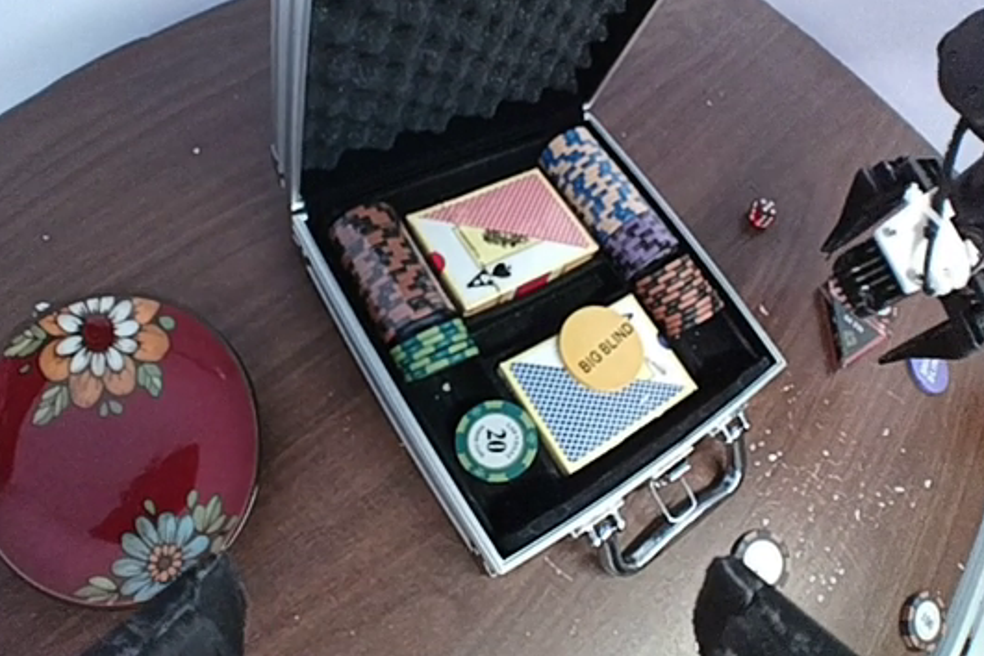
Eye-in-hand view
(1) How far into the scene is the green chip at [495, 432], counting from the camera in cm? Roughly is fine. Don't use digits.
Solution: Twenty-nine centimetres.
(2) From the wrist camera view, how far is the red flowered plate at [112, 464] from the fingertips in cm? Roughly is fine. Don't use digits.
Solution: Twenty-four centimetres.
(3) Is the yellow disc at [603, 353] left or right of the robot hand?
Solution: Right.
